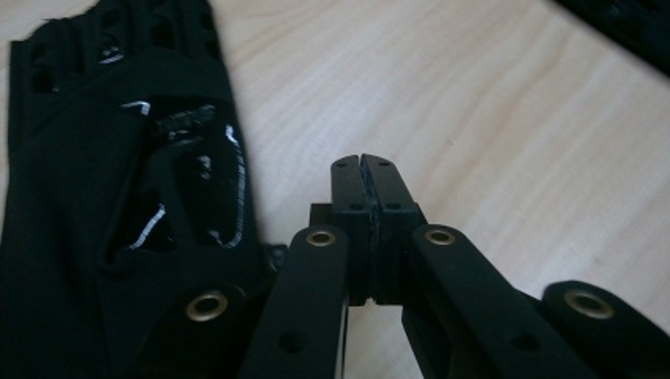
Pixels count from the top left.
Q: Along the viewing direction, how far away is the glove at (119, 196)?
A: Around 13.7 centimetres.
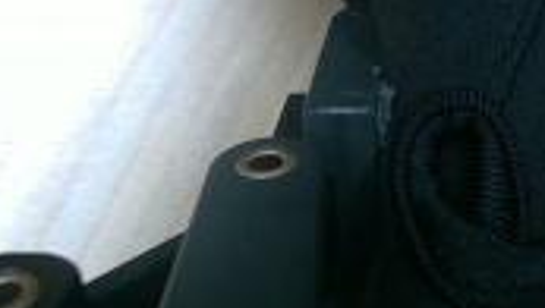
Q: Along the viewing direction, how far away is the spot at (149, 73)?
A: Around 14.3 centimetres.
